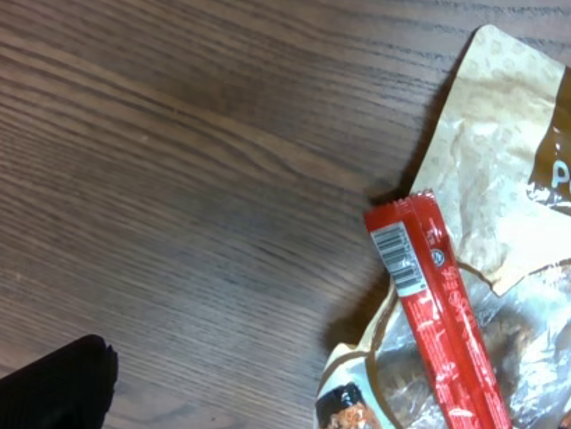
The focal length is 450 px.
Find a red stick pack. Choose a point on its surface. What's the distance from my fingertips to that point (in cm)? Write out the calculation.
Where the fingertips would meet: pixel (341, 362), depth ~ 9.5 cm
Red stick pack: pixel (407, 229), depth ~ 20.2 cm
Forward = object depth - fingertip depth = 20.2 - 9.5 = 10.7 cm
Right of the fingertips ~ 2.8 cm
Down from the fingertips ~ -2.2 cm
Straight-line distance = sqrt(forward**2 + right**2 + down**2) = sqrt(10.7**2 + 2.8**2 + (-2.2)**2) = 11.3 cm
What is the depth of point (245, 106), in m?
0.20
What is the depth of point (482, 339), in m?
0.20
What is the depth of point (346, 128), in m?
0.21
